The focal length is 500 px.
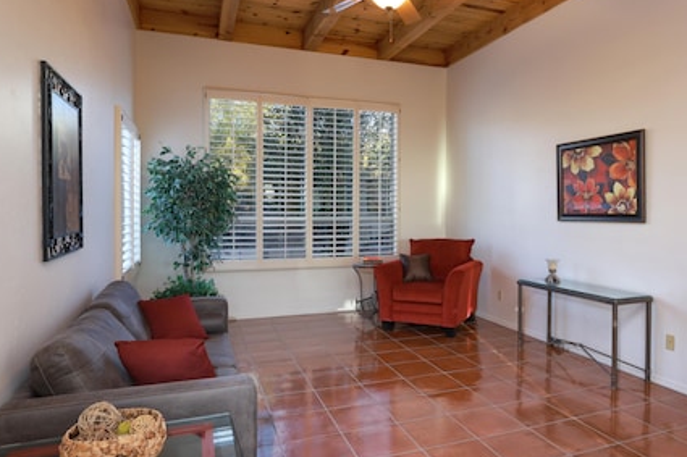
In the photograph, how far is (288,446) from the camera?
285 cm

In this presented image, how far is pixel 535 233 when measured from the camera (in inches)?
192

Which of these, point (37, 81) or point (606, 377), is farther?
point (606, 377)

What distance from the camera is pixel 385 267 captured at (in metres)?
5.41

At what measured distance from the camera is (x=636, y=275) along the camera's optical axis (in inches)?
147

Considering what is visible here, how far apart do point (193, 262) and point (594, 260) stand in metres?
3.83

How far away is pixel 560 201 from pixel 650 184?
3.18 ft

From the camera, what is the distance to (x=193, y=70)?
574 cm

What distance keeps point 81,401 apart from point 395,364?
2.77 m

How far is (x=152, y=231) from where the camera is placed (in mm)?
5566

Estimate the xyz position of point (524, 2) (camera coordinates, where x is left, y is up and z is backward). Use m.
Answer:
(-1.86, 2.32, -4.93)

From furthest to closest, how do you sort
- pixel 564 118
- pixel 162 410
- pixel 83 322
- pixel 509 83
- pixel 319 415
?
pixel 509 83 > pixel 564 118 > pixel 319 415 > pixel 83 322 > pixel 162 410

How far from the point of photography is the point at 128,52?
501 centimetres

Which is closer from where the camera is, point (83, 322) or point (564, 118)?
point (83, 322)

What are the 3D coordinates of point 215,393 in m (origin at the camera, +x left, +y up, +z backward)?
(0.50, -0.66, -2.06)

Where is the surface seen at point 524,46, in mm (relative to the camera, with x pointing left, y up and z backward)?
(-1886, 1898, -4997)

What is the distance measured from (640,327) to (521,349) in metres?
1.12

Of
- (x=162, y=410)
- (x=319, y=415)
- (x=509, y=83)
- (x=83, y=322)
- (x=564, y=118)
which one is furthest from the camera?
(x=509, y=83)

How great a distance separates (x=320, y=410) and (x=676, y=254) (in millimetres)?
2740

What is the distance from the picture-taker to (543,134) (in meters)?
4.74

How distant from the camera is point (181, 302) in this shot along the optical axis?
3580 millimetres

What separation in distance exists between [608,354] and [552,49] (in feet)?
9.34

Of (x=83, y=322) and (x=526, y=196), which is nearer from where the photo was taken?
(x=83, y=322)
